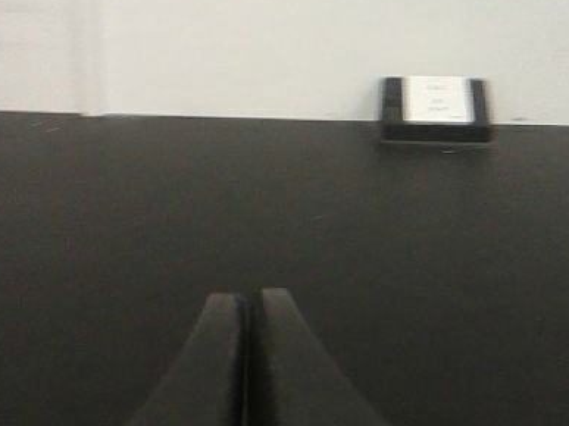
Operator: Measure the straight-line distance from the spot at pixel (250, 131) to the spot at pixel (563, 78). Report lengths in metres.
Robot: 0.446 metres
Operator: Range to the spot at pixel (187, 354) (metres)?
Robot: 0.093 metres
Operator: How far is the spot at pixel (250, 131) from me, looking through this camera (metres)?
Robot: 1.015 metres
Operator: i need the depth for the spot at pixel (491, 313)
Report lengths in metres.
Robot: 0.606 metres
